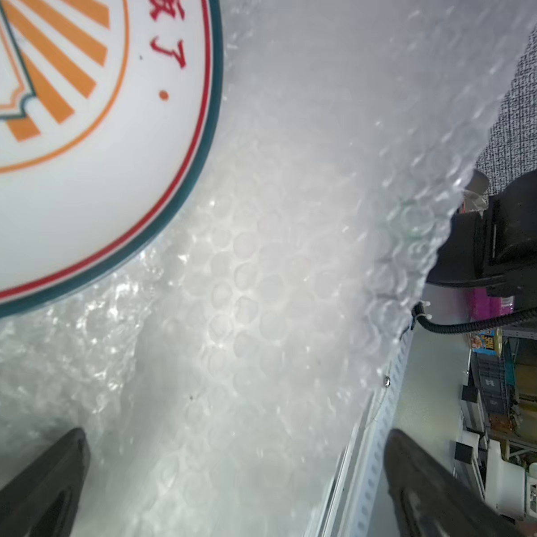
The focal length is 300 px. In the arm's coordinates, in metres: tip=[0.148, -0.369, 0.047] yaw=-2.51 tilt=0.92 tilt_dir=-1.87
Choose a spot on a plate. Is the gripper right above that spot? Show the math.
Plate: pixel (1, 131)
Going straight down, the gripper lands at: (175, 414)
Gap right in the image ~ -0.055 m
Gap up in the image ~ 0.082 m
Image right, in the arm's axes = (cos(yaw), sin(yaw)) = (cos(-2.51), sin(-2.51)) = (-0.807, -0.590)
Image up, in the arm's axes = (-sin(yaw), cos(yaw)) = (0.590, -0.807)
Move = gap right * image right + gap up * image up = -0.055 * (-0.807, -0.590) + 0.082 * (0.590, -0.807) = (0.093, -0.034) m
Target = tip + move = (0.148, -0.369) + (0.093, -0.034) = (0.241, -0.403) m
Length of the move = sqrt(0.093**2 + (-0.034)**2) = 0.099 m
Lined up (within 0.02 m)? 0.099 >= 0.02, so no
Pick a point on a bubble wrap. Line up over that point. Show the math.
Bubble wrap: pixel (165, 386)
Going straight down, the gripper lands at: (175, 414)
Gap right in the image ~ -0.004 m
Gap up in the image ~ 0.010 m
Image right, in the arm's axes = (cos(yaw), sin(yaw)) = (cos(-2.51), sin(-2.51)) = (-0.807, -0.590)
Image up, in the arm's axes = (-sin(yaw), cos(yaw)) = (0.590, -0.807)
Move = gap right * image right + gap up * image up = -0.004 * (-0.807, -0.590) + 0.010 * (0.590, -0.807) = (0.009, -0.006) m
Target = tip + move = (0.148, -0.369) + (0.009, -0.006) = (0.157, -0.375) m
Length of the move = sqrt(0.009**2 + (-0.006)**2) = 0.011 m
Lined up before the move (within 0.02 m)? 0.011 < 0.02, so yes
